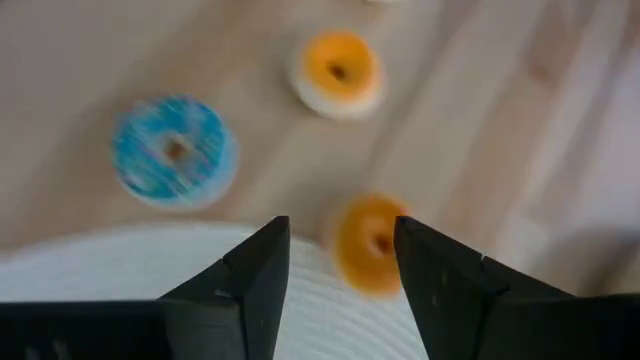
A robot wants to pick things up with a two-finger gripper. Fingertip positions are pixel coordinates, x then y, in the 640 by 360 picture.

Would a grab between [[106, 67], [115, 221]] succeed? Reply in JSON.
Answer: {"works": false, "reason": "slips"}

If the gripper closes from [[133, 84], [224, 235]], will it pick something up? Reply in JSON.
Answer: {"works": true}

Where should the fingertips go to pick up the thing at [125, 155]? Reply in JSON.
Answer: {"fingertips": [[93, 185], [250, 132]]}

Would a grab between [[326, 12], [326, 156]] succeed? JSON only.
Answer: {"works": true}

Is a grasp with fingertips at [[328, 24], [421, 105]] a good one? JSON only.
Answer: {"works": false, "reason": "slips"}

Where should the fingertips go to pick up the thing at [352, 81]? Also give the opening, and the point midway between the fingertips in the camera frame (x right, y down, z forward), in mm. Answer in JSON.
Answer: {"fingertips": [[279, 41], [383, 121]], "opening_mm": 70, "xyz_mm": [8, -52, 176]}

